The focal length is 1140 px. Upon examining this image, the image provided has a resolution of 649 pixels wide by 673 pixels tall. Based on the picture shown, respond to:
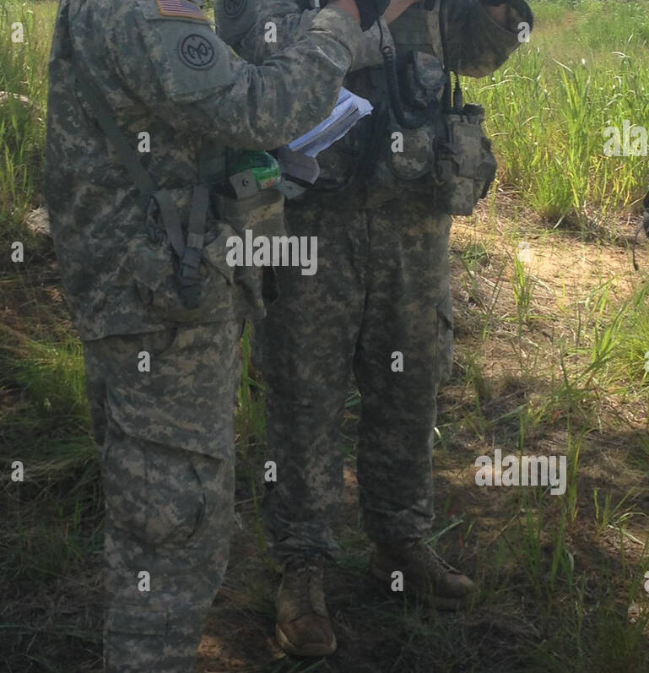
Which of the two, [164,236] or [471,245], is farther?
[471,245]

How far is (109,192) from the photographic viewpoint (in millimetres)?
2356

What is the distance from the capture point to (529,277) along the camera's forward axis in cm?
569

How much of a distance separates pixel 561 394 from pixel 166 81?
2710 mm

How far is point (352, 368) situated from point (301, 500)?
1.30 ft

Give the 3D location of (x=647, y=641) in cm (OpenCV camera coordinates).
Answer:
(88, 83, 318)

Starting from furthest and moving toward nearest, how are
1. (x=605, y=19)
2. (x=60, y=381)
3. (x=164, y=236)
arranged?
(x=605, y=19) → (x=60, y=381) → (x=164, y=236)

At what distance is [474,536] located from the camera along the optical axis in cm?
375

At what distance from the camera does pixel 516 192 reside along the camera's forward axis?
22.5 feet

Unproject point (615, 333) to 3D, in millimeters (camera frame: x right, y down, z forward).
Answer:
(1191, -12, 4724)

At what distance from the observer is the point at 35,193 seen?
5.98m

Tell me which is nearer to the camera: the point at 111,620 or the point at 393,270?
the point at 111,620

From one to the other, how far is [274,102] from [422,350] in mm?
1143

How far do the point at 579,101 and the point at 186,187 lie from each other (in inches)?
203

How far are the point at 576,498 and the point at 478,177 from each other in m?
1.36

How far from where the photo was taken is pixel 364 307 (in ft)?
10.3

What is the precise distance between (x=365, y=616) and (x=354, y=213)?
3.84 ft

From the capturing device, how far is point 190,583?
2486mm

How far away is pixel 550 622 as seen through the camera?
3236 millimetres

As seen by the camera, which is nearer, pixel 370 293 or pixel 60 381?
pixel 370 293

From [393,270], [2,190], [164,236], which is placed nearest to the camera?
[164,236]

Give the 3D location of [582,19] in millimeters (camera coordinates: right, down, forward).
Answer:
(5911, -7254, 26089)

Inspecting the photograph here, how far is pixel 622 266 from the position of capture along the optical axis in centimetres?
600
